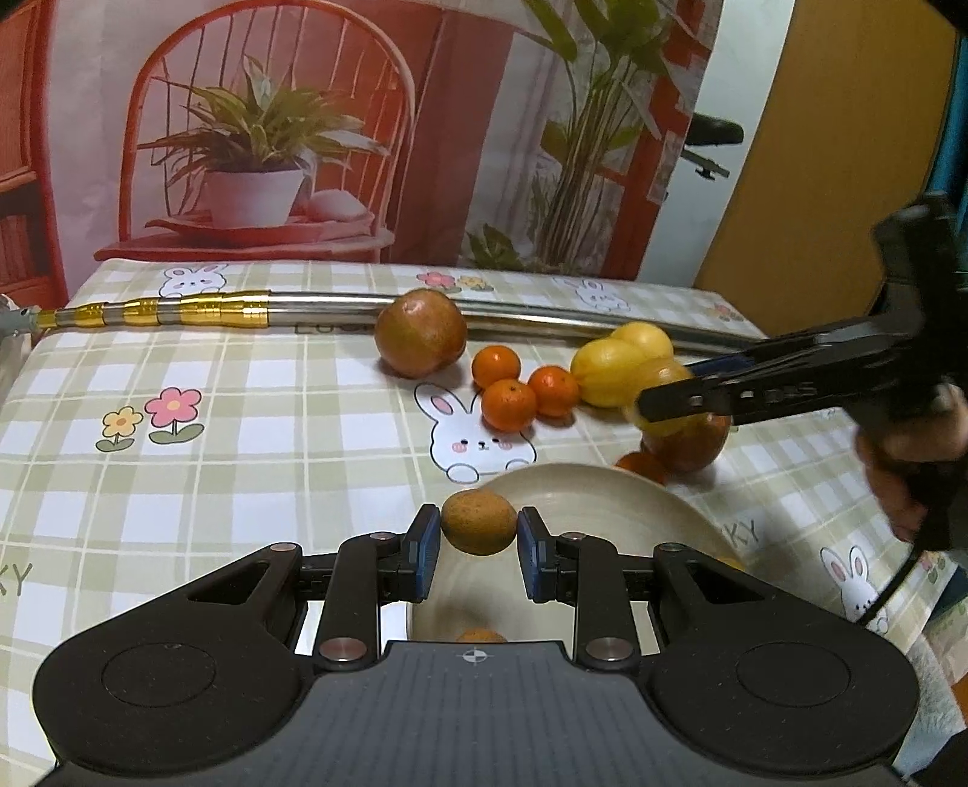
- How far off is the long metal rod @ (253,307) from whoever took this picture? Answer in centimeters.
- It's about 32.6 centimeters away.
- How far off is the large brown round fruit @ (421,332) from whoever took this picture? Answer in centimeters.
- It's about 30.0 centimeters away.
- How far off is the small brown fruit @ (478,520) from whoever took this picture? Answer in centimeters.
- It's about 15.5 centimeters away.
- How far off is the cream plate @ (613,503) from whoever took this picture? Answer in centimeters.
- It's about 26.2 centimeters away.
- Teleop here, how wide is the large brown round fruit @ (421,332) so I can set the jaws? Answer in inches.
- My estimate is 2.5 inches.
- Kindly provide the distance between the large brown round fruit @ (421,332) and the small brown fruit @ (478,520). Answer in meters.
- My estimate is 0.175 meters.
